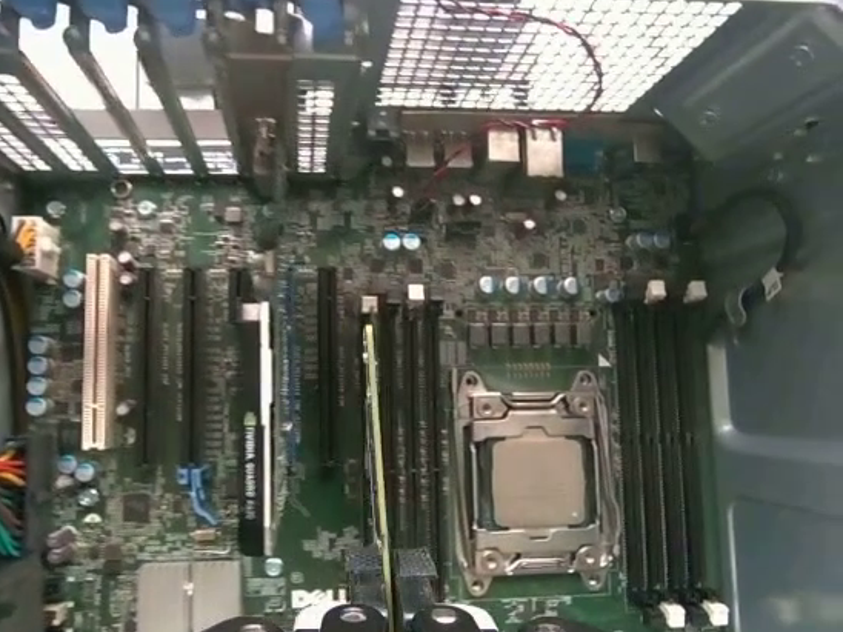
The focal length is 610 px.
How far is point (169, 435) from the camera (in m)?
0.276
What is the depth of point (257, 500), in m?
0.209
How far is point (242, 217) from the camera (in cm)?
28.7
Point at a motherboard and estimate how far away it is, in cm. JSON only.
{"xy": [465, 345], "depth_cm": 29.0}
